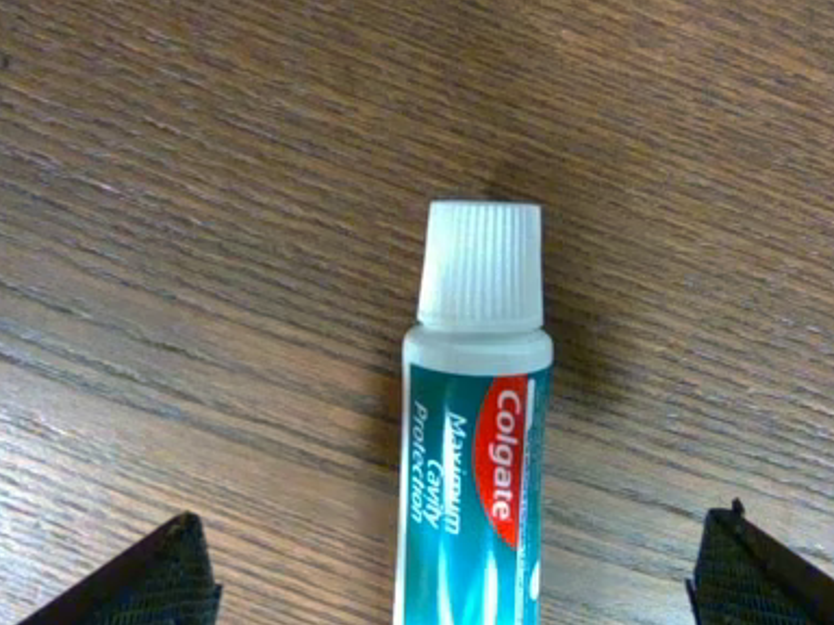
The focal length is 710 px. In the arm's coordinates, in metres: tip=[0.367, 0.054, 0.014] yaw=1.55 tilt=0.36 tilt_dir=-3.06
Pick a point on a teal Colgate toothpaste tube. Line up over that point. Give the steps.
Teal Colgate toothpaste tube: at (474, 356)
Going straight down, the gripper lands at: (454, 536)
Offset right in the picture ≈ 0.002 m
Offset up in the picture ≈ 0.026 m
Picture right, in the arm's axes = (cos(yaw), sin(yaw)) = (cos(1.55), sin(1.55)) = (0.021, 1.000)
Picture up, in the arm's axes = (-sin(yaw), cos(yaw)) = (-1.000, 0.021)
Move = offset right × picture right + offset up × picture up = 0.002 × (0.021, 1.000) + 0.026 × (-1.000, 0.021) = (-0.026, 0.003) m
New position = tip + move = (0.367, 0.054) + (-0.026, 0.003) = (0.341, 0.057) m
Length of the move = √((-0.026)² + 0.003²) = 0.026 m
Lined up already (within 0.02 m)? 0.026 ≥ 0.02, so no
